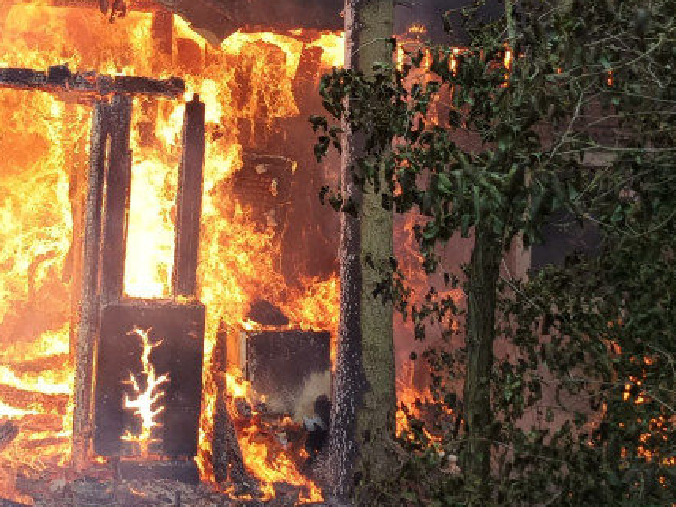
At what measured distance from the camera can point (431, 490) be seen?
5128 millimetres

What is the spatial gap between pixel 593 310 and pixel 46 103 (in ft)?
35.9

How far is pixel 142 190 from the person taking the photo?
41.8 feet

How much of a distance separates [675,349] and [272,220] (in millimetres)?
10013

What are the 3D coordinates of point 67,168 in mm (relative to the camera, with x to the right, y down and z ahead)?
(-4367, -1351, 14471)

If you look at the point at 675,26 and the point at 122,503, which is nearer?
the point at 675,26

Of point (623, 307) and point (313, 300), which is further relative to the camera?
point (313, 300)

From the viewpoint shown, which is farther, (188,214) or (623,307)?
(188,214)

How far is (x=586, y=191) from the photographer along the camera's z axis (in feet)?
14.7

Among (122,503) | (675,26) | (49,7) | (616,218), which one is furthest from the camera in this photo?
(49,7)

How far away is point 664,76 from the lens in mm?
4667

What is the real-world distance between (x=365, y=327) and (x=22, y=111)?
735 cm

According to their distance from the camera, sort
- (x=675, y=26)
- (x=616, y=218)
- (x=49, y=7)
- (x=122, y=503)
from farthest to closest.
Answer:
(x=49, y=7)
(x=122, y=503)
(x=616, y=218)
(x=675, y=26)

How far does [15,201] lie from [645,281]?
1168 cm

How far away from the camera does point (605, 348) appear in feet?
17.6

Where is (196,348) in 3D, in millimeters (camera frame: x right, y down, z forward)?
(-1702, 1114, 11158)

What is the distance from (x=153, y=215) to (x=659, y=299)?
8.88 m

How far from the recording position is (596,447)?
500 cm

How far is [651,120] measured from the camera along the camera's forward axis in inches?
205

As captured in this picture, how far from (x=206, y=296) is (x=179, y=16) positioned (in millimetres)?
4176

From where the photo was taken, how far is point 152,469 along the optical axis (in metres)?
11.0

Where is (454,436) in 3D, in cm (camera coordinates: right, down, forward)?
(66, 106, 584)

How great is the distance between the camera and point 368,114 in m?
5.33
